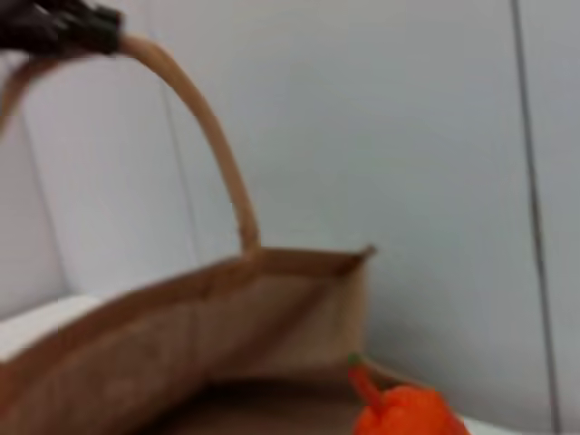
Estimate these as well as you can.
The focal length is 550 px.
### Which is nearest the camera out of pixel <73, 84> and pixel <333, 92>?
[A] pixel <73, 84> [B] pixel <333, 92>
B

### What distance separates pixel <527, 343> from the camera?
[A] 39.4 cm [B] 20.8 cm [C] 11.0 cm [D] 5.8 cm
A

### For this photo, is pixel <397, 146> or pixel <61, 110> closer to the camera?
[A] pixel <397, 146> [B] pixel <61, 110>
A

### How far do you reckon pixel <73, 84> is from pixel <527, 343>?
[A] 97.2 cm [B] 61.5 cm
B

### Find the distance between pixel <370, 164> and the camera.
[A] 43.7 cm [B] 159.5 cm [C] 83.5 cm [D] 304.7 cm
A

